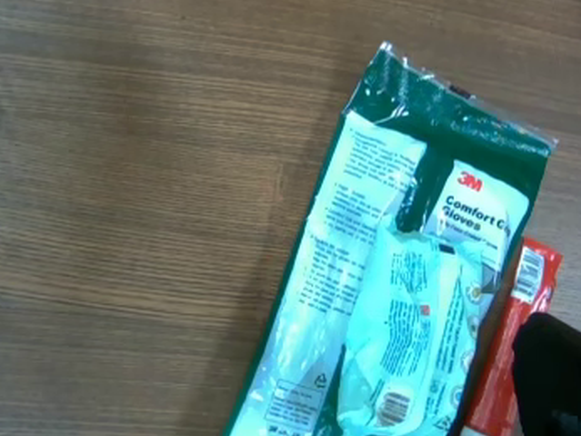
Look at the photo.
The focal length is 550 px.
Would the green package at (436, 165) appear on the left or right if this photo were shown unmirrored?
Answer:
Right.
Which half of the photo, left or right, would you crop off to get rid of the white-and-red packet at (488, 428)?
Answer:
Right.
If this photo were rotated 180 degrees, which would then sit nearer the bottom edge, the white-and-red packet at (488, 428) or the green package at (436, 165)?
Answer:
The green package.
